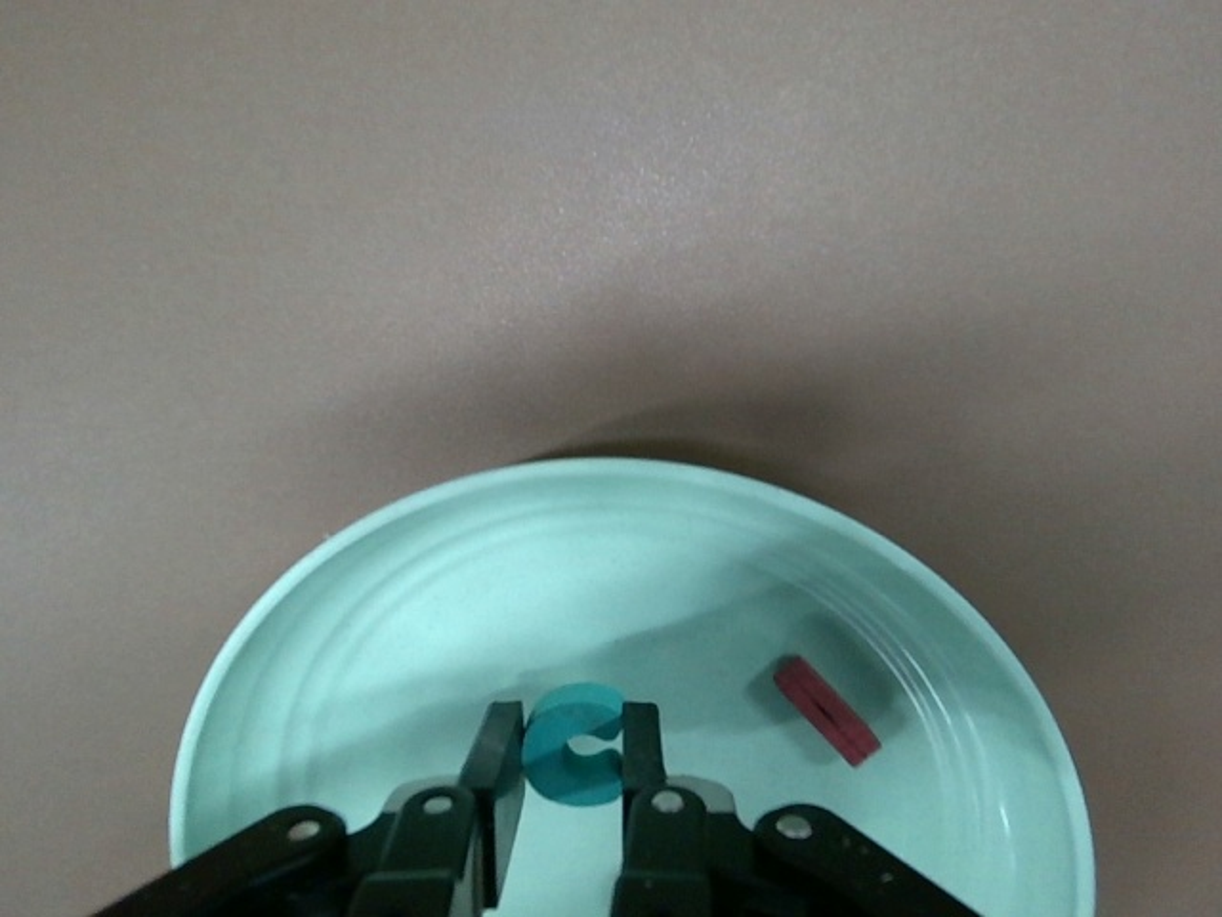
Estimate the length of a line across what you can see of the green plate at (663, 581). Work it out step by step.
True size ≈ 16.2 cm
Opposite edges: (223, 649), (1043, 703)
Apparent size = sqrt((1043 - 223)^2 + (703 - 649)^2) = 822 px
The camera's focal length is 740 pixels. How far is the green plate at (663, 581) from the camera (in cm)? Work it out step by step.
Distance = focal length * true size / apparent size = 740 * 16.2 / 822 = 14.6 cm
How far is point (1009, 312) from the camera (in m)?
0.15
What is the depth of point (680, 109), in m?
0.15
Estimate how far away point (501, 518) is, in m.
0.15
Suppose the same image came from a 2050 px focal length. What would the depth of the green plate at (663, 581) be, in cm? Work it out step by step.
Distance = focal length * true size / apparent size = 2050 * 16.2 / 822 = 40.4 cm
